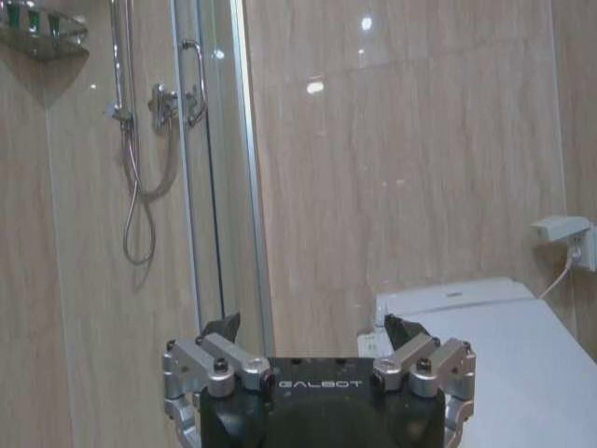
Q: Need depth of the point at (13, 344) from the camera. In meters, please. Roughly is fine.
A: About 1.00 meters
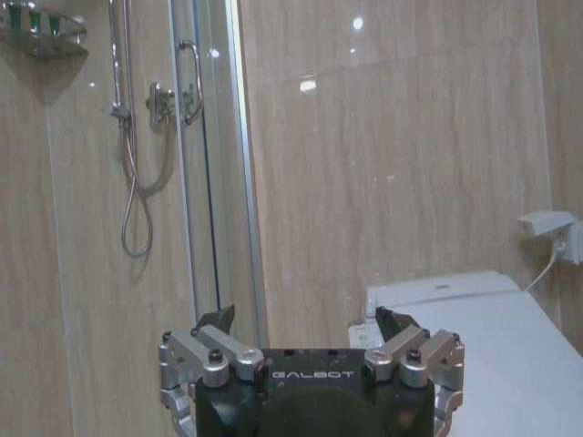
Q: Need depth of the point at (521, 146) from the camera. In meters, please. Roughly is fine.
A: About 0.95 meters
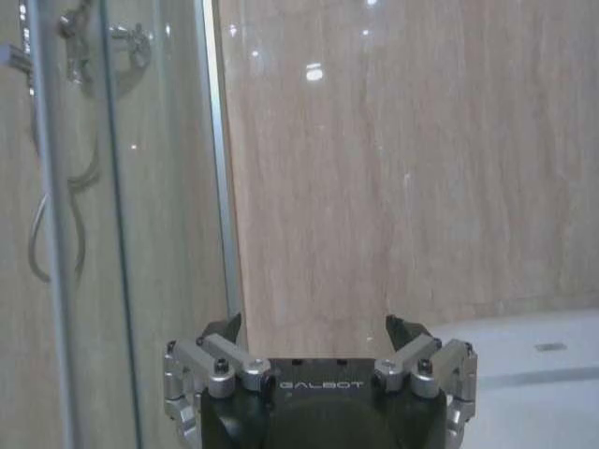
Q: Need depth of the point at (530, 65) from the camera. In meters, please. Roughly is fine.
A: About 0.64 meters
